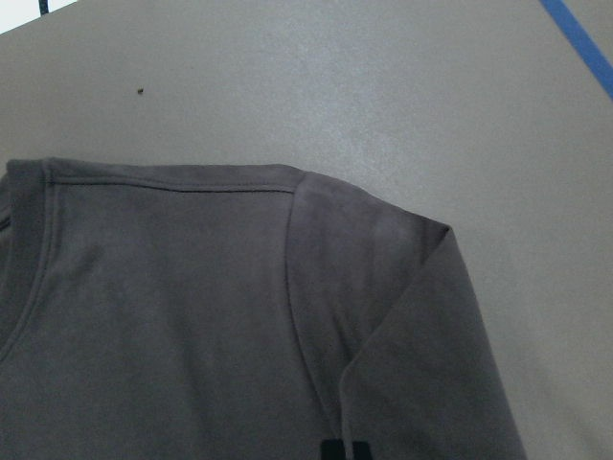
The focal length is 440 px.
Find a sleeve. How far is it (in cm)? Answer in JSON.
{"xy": [422, 393], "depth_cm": 17.8}
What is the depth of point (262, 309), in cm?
19.9
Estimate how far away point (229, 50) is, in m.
0.242
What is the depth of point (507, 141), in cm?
21.1
